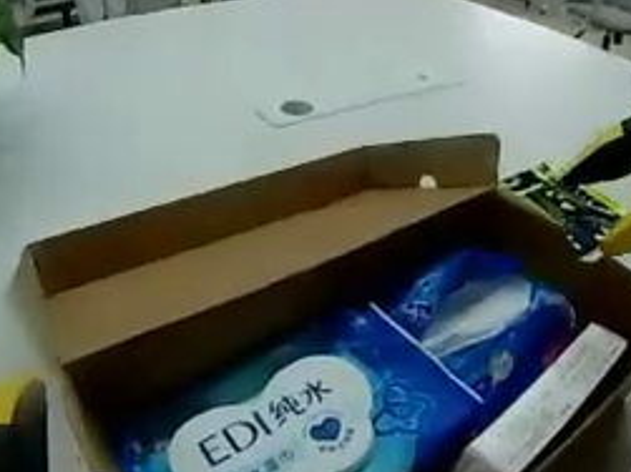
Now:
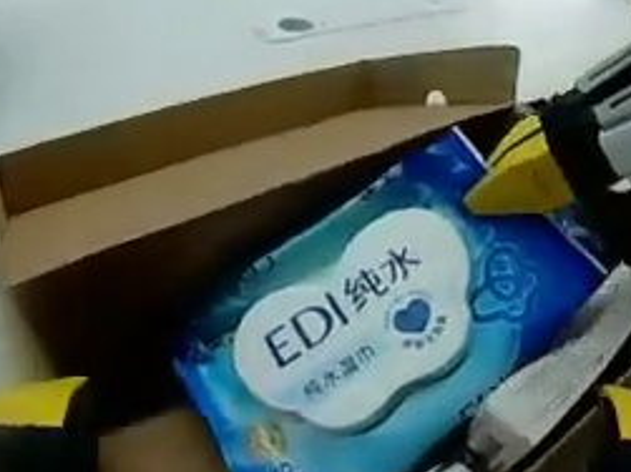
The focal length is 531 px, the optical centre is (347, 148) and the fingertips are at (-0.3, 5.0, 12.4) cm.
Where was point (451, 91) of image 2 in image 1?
[441, 175]
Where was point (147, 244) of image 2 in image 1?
[174, 328]
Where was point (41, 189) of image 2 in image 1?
[72, 272]
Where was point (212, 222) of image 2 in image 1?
[235, 308]
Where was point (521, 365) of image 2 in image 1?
[499, 414]
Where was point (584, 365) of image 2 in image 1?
[554, 413]
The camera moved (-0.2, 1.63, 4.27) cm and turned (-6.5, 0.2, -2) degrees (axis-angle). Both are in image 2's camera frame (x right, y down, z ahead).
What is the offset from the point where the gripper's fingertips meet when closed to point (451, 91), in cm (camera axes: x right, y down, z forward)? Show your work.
Same point in image 1: (441, 175)
Lens distortion: small
With the camera's turn undone = (441, 175) rotated by (6.5, -0.2, 2) degrees = (439, 118)
Parallax in y = 118 - 91 = 27 px
Pixels from centre = 118 - 148 = -30 px
Depth = (focal length * move down - pixels from centre * move ahead) / parallax = (531 * 1.63 - (-30) * 4.27) / 27 = (865.53 - (-128.1)) / 27 = 993.63 / 27 = 36.8 cm
Right of the camera = (x - centre x) * depth / focal length = (451 - 347) * 36.8 / 531 = 7.2 cm
Down from the camera = (y - centre y) * depth / focal length = (91 - 148) * 36.8 / 531 = -4.0 cm
Offset = (right, down, depth) - fingertips = (7.2, -4.0, 36.8) - (-0.3, 5.0, 12.4) = (7.5, -9.0, 24.4) cm
Between the fingers? no
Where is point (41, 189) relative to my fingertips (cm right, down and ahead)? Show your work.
Same point in image 1: (72, 272)
Lens distortion: too large to triangulate
Depth by eye ~ 29.9 cm
Right of the camera ~ -19.6 cm
Down from the camera ~ 2.6 cm
Offset = (right, down, depth) - fingertips = (-19.6, 2.6, 29.9) - (-0.3, 5.0, 12.4) = (-19.3, -2.4, 17.5) cm
Between the fingers? no
